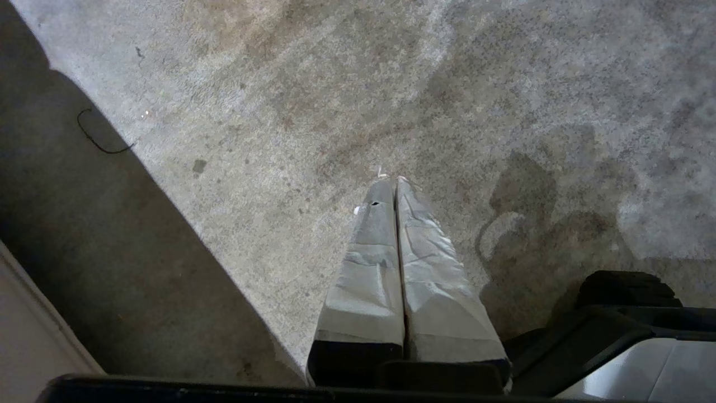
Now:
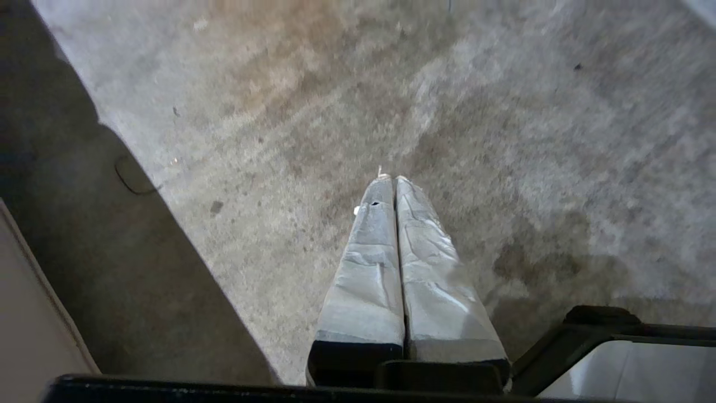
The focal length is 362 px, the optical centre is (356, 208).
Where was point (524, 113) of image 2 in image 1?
[557, 44]
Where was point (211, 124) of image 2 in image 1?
[182, 67]
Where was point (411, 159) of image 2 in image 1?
[419, 104]
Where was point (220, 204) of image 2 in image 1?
[203, 162]
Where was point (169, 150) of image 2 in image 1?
[138, 101]
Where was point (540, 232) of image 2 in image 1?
[564, 188]
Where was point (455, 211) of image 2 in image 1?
[468, 165]
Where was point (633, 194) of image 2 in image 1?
[678, 142]
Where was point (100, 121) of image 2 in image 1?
[52, 66]
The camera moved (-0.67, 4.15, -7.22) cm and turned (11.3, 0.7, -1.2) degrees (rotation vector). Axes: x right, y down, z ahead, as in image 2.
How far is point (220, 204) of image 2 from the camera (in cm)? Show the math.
In image 1: (203, 162)
Lens distortion: small
Without the rotation = (203, 162) rotated by (-11.3, -0.7, 1.2) degrees = (199, 230)
Shift in y = 230 - 204 = 26 px
Pixels from centre = 230 - 208 = 22 px
Depth = (focal length * move down - pixels from centre * move ahead) / shift = (362 * 4.15 - 22 * (-7.22)) / 26 = (1502.3 - (-158.84)) / 26 = 1661.14 / 26 = 63.9 cm
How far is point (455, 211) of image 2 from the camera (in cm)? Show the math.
In image 1: (468, 165)
Lens distortion: small
Without the rotation = (468, 165) rotated by (-11.3, -0.7, 1.2) degrees = (463, 239)
Shift in y = 239 - 211 = 28 px
Pixels from centre = 239 - 208 = 31 px
Depth = (focal length * move down - pixels from centre * move ahead) / shift = (362 * 4.15 - 31 * (-7.22)) / 28 = (1502.3 - (-223.82)) / 28 = 1726.12 / 28 = 61.6 cm
